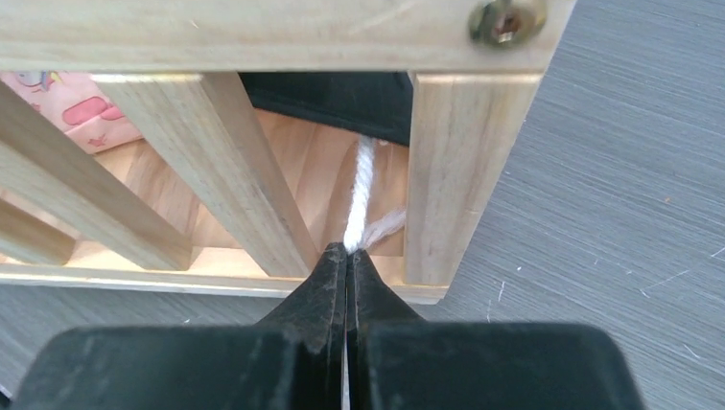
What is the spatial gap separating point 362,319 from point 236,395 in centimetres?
5.3

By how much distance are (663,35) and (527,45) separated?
49.9 centimetres

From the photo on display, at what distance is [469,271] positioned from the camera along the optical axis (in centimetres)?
34.2

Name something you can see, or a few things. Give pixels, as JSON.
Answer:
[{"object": "corner post", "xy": [453, 162]}]

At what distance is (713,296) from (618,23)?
0.302 m

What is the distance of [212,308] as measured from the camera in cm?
33.7

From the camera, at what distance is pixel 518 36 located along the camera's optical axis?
70 millimetres

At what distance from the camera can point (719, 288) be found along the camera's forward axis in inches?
12.80

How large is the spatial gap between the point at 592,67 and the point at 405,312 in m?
0.444

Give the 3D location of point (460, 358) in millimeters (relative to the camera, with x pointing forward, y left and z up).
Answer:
(33, -8, -12)

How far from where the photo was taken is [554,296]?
0.329 metres

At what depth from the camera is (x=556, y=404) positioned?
0.031 metres

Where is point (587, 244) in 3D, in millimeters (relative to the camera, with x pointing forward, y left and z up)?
(347, -188, -33)

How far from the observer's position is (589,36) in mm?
449

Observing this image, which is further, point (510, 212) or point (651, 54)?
point (651, 54)

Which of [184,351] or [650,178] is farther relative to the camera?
[650,178]

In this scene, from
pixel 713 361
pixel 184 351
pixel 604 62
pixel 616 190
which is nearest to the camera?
pixel 184 351

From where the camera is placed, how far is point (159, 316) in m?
0.337
